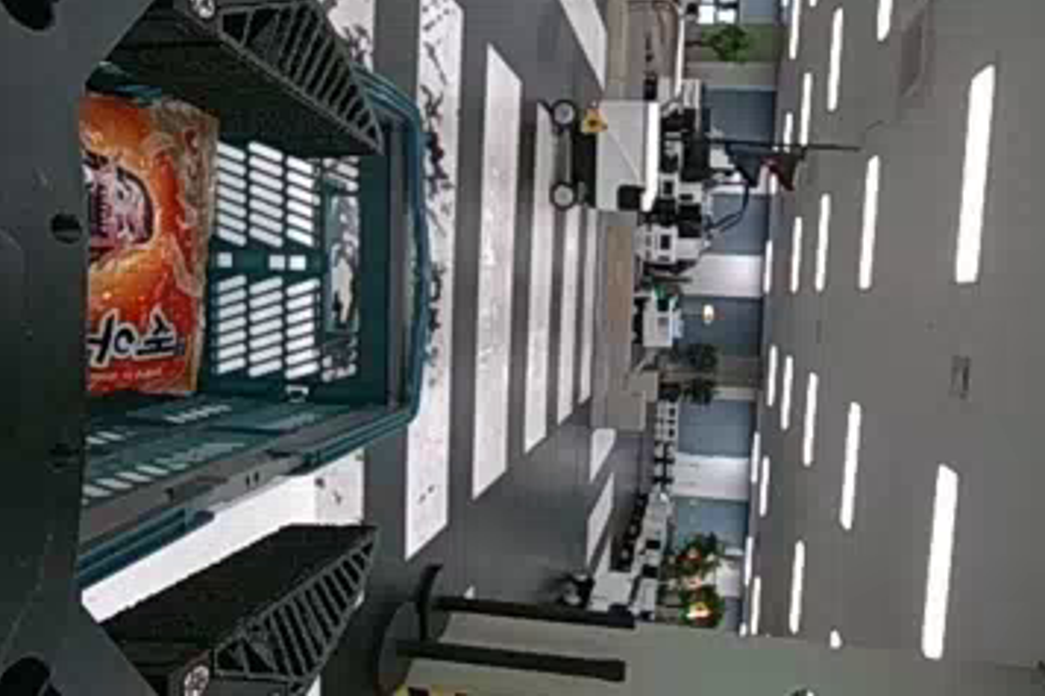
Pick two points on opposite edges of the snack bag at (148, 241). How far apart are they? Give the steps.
Real span ≈ 15.1 cm
Edges: (148, 107), (148, 392)
Span in the image = 392 − 107 = 285 px
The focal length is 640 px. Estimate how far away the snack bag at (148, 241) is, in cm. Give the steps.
Distance from the camera = focal length × real span / span in the image = 640 × 15.1 / 285 = 33.9 cm
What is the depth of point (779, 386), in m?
11.628
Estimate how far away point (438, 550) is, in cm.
280.9
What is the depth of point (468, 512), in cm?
317.7
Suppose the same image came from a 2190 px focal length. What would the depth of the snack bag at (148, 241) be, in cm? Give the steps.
Distance from the camera = focal length × real span / span in the image = 2190 × 15.1 / 285 = 116.0 cm
